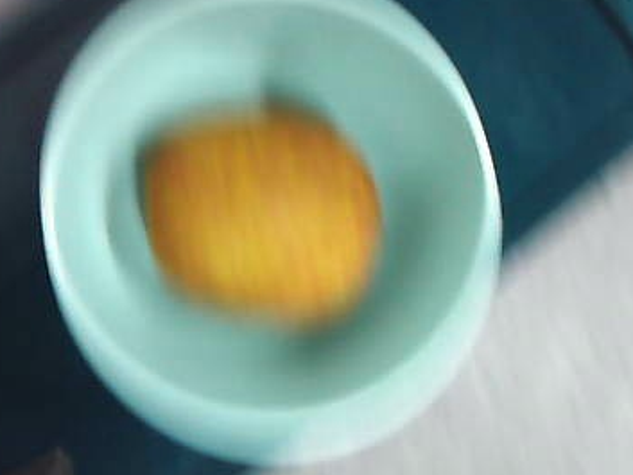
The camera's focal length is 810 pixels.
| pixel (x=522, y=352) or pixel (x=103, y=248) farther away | Pixel (x=522, y=352). |
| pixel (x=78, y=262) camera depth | 0.228 metres. |
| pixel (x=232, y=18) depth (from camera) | 0.240 metres. |
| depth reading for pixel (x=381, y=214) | 0.264 metres. |
